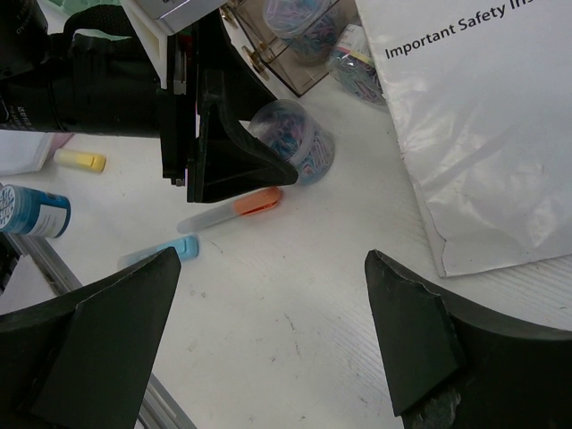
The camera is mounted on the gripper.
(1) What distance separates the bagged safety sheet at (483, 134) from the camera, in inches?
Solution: 9.0
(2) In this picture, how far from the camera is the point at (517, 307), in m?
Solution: 0.226
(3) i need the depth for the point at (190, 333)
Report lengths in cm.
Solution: 35.6
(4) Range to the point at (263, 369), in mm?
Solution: 309
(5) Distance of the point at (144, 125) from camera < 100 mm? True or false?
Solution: False
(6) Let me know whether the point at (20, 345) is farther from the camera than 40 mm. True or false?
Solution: True
